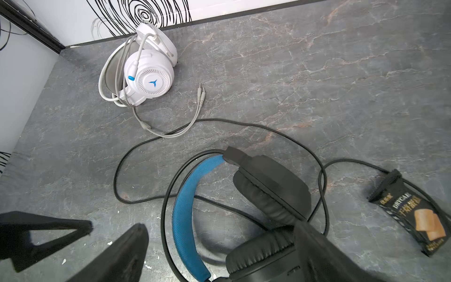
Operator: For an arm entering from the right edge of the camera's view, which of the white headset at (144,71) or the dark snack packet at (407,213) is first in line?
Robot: The dark snack packet
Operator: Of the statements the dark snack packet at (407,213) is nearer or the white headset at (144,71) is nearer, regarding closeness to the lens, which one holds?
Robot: The dark snack packet is nearer
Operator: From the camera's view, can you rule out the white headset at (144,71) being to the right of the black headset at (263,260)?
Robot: Yes
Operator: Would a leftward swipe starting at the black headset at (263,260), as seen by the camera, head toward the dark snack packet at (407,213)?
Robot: No
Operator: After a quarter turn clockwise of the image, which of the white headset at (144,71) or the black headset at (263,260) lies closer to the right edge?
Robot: The white headset
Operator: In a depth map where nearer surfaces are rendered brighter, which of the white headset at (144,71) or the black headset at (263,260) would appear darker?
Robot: The white headset
